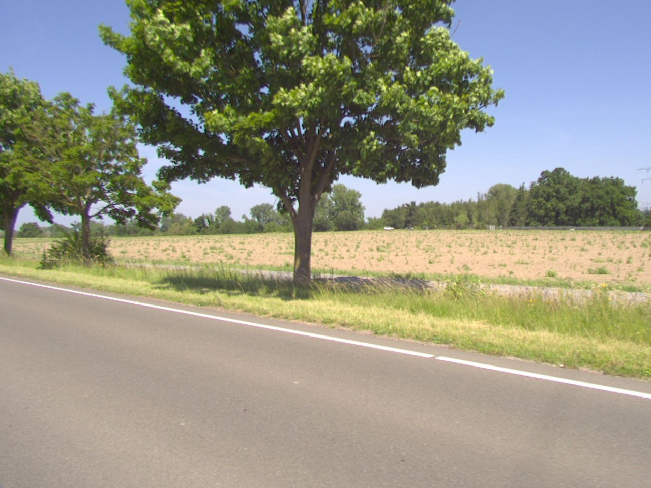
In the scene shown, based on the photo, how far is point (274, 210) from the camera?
14113mm

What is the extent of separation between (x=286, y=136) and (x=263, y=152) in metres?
0.86

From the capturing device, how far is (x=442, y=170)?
1519cm

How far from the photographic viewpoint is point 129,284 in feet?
55.8

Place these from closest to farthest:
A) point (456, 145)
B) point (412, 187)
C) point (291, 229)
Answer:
point (456, 145)
point (291, 229)
point (412, 187)

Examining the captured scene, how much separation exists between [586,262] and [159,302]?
24.2 m

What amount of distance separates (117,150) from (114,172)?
441 cm

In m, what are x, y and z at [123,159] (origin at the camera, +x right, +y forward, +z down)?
(-10.25, 27.27, -4.23)

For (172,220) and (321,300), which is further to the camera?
(172,220)

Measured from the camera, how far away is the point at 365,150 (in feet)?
34.6

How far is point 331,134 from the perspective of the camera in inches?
543

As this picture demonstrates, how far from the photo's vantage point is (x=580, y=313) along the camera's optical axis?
7.84 meters

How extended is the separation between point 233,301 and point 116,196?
724 inches

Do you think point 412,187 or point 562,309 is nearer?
point 562,309

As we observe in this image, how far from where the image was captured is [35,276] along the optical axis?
22.0 meters

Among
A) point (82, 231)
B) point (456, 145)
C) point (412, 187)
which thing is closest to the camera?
point (456, 145)

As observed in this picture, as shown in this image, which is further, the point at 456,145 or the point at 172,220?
the point at 172,220

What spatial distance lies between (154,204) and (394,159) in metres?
15.6

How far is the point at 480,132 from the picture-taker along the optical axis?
11.8 m

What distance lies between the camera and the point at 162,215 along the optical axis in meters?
26.1

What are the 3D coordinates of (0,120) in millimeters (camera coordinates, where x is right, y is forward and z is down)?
(-20926, 35317, -7845)

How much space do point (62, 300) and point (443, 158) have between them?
11.2 meters

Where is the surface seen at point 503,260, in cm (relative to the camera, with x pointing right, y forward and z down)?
(1141, 3144, 104)
